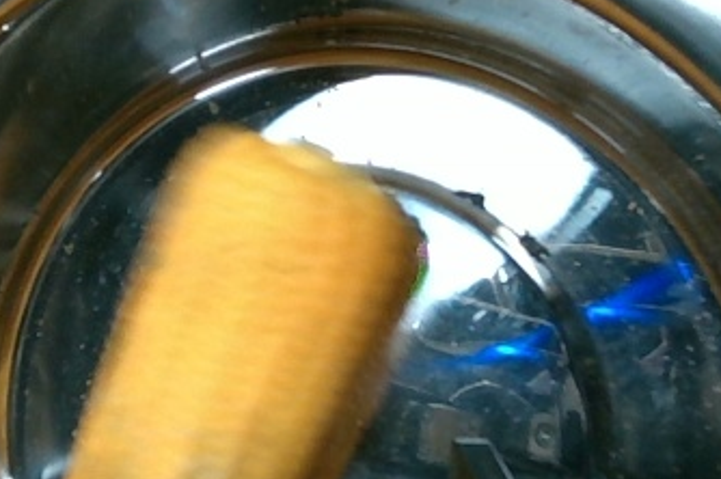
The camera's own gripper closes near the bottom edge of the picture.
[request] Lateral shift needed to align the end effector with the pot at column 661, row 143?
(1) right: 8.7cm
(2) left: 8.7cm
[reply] 1
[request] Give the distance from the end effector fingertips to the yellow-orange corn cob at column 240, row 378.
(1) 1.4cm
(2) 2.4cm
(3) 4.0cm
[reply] 2
